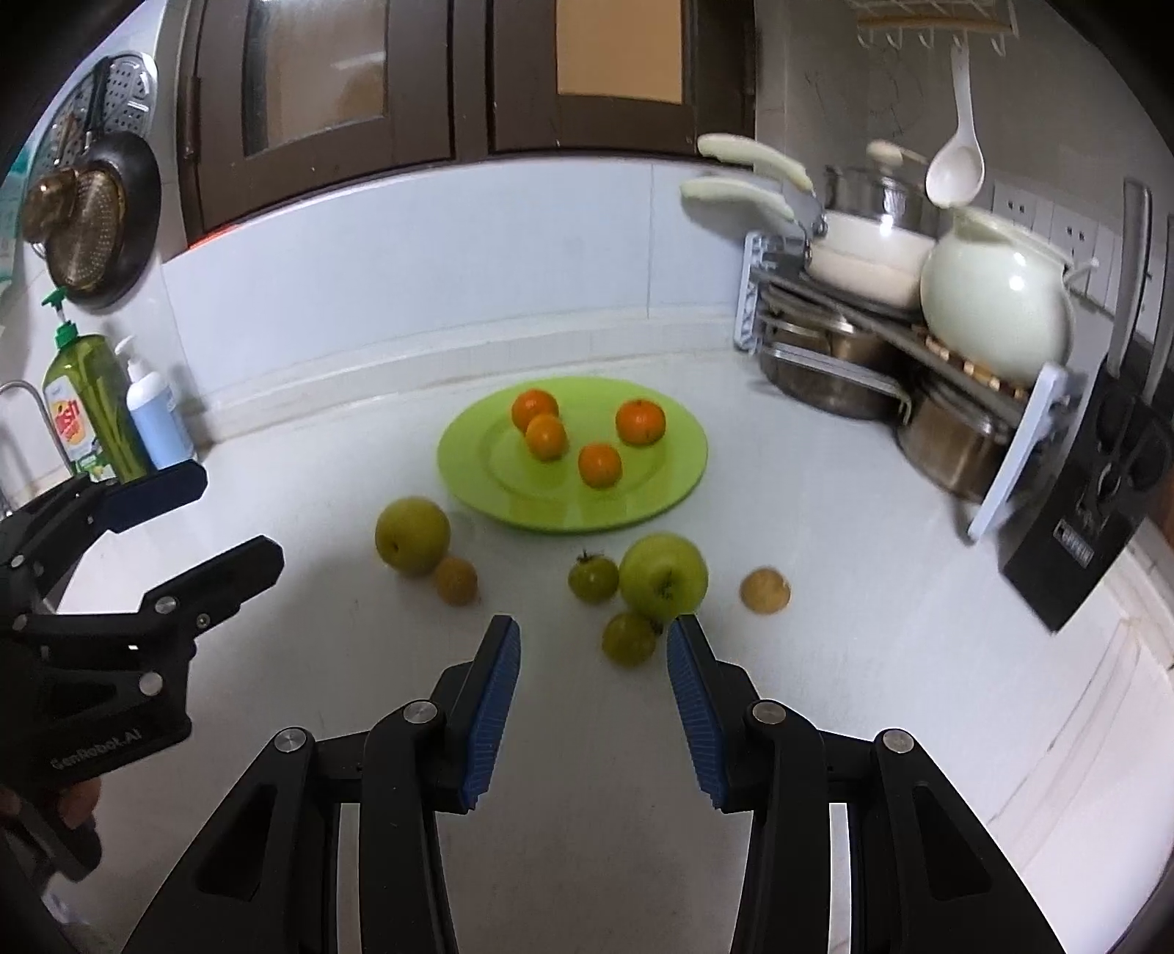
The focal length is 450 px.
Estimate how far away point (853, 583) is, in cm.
26.9
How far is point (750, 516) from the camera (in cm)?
32.3
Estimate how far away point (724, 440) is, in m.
0.399
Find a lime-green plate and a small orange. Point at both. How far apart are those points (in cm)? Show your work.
Lime-green plate: at (491, 472), depth ≈ 34.9 cm
Small orange: at (601, 465), depth ≈ 32.7 cm
Offset across the image ≈ 8.6 cm
Depth offset = 34.9 - 32.7 = 2.2 cm
Straight-line distance = √(offset across the image² + depth offset²) = √(8.6² + 2.2²) = 8.9 cm
